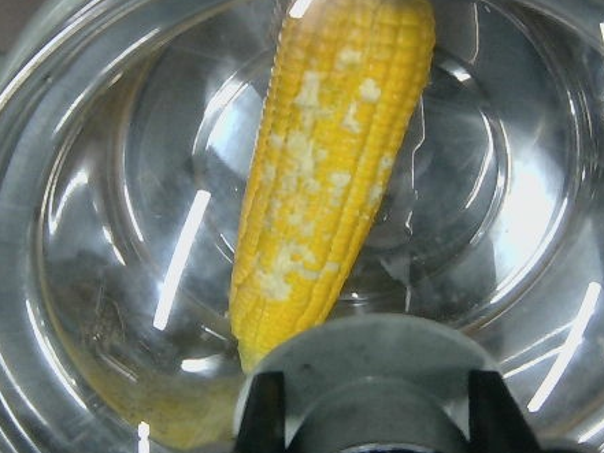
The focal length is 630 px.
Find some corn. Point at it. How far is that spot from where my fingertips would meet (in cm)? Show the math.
Where the fingertips would meet: pixel (377, 411), depth ≈ 16.0 cm
Corn: pixel (351, 62), depth ≈ 19.2 cm
Forward = object depth − fingertip depth = 19.2 − 16.0 = 3.2 cm
Right of the fingertips ≈ -0.6 cm
Down from the fingertips ≈ -9.4 cm
Distance = √(forward² + right² + down²) = √(3.2² + (-0.6)² + (-9.4)²) = 9.9 cm
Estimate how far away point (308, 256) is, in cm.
22.7
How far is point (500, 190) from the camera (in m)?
0.279
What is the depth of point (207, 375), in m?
0.270
